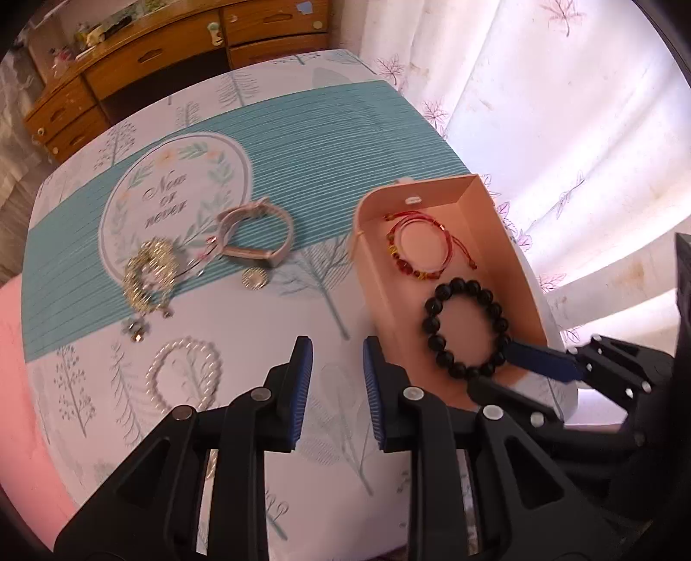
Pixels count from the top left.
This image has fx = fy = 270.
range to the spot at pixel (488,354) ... 20.3 cm.
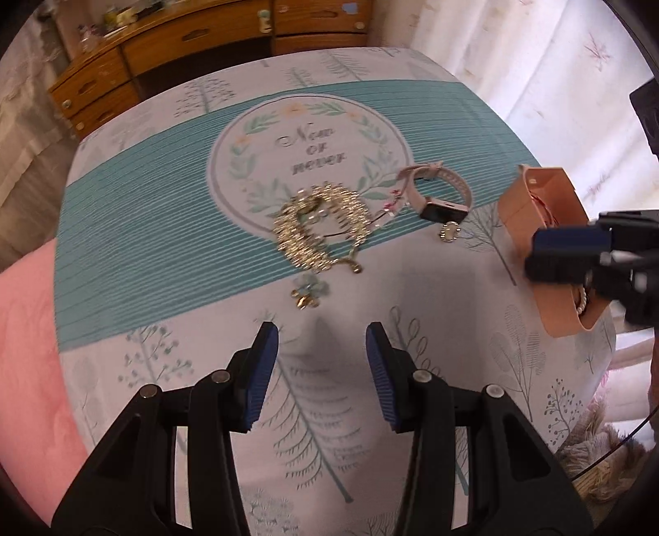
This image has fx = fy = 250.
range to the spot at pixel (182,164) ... 22.1 cm.
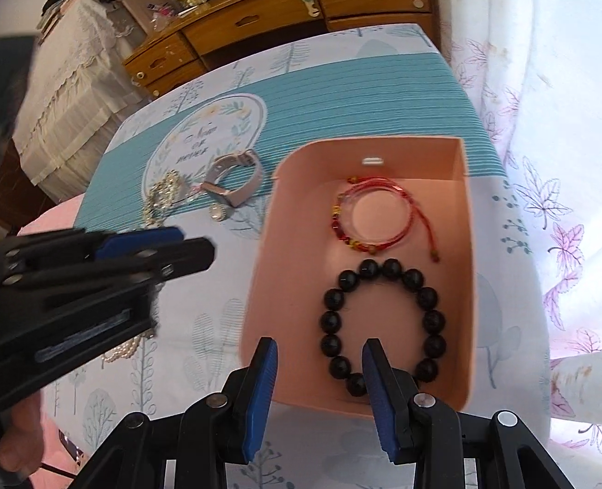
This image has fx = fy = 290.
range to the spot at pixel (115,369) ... 24.6 cm.
